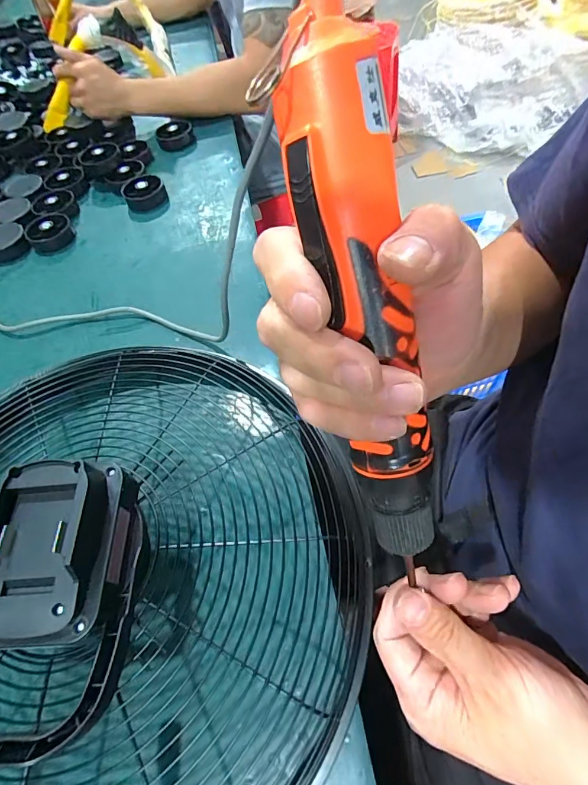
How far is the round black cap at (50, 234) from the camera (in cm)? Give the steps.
Opposite edges: (25, 233), (75, 233)
Actual span ≈ 7.9 cm
Span in pixels = 75 - 25 = 50 px
Focal length ≈ 410 px
Depth = focal length · actual span / span in pixels = 410 · 7.9 / 50 = 64.8 cm
